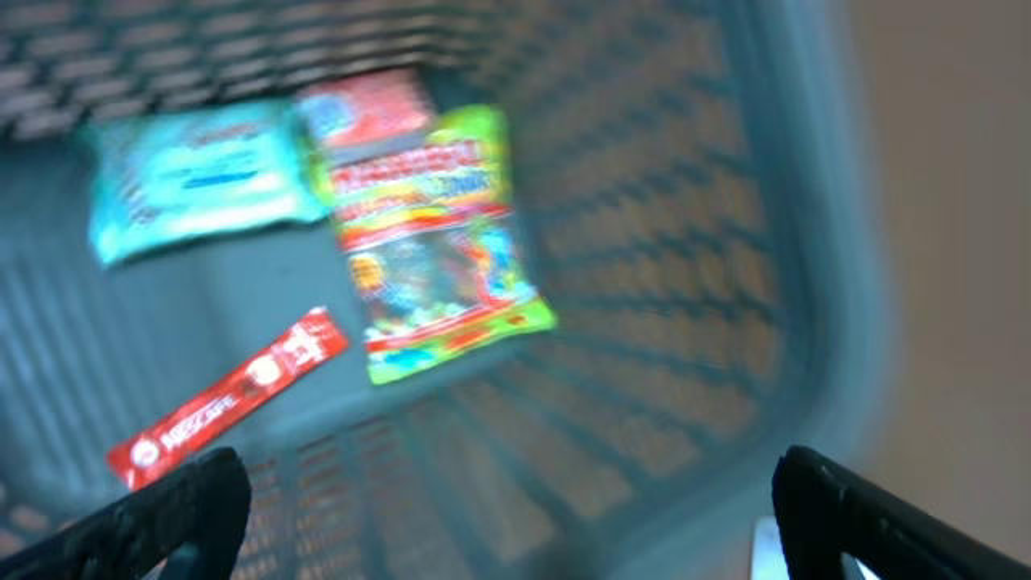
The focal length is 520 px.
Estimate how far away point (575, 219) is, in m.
0.359
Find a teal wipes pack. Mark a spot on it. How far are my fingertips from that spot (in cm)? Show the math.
Where the fingertips would meet: pixel (512, 477), depth ≈ 9.5 cm
Teal wipes pack: pixel (202, 171), depth ≈ 32.0 cm
Forward = object depth - fingertip depth = 32.0 - 9.5 = 22.5 cm
Right of the fingertips ≈ -19.4 cm
Down from the fingertips ≈ -10.8 cm
Distance = √(forward² + right² + down²) = √(22.5² + (-19.4)² + (-10.8)²) = 31.6 cm
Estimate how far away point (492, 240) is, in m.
0.388
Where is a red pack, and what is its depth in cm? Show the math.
Location: (149, 456)
Edges: (215, 383), (239, 417)
Size in pixels = √((239 - 215)² + (417 - 383)²) = 42 px
Actual size ≈ 2.7 cm
Depth = focal length · actual size / size in pixels = 520 · 2.7 / 42 = 33.4 cm
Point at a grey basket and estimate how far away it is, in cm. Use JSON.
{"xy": [567, 453], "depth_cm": 24.1}
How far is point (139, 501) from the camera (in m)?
0.072
